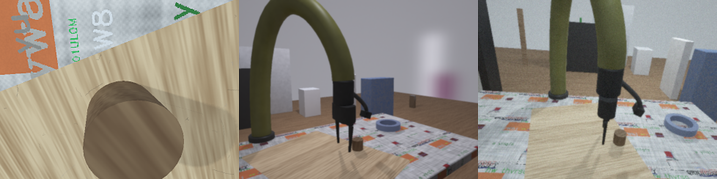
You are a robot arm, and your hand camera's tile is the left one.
closer one? the cylinder @ (130, 136) / pixel (0, 144)
The cylinder @ (130, 136).

closer one? pixel (101, 139) / pixel (18, 140)
Pixel (101, 139).

Distance between pixel (36, 50) and pixel (74, 125) please
Measure in centimetres.
4.2 cm.

Camera-to-pixel (209, 21) range? Measure in centimetres.
9.7 cm.

Give an estimate of the distance between pixel (209, 21) and the cylinder @ (130, 136). Measure in centimetres.
6.5 cm.

What depth does the camera see pixel (36, 50) at? Measure in centimetres.
9.0 cm.

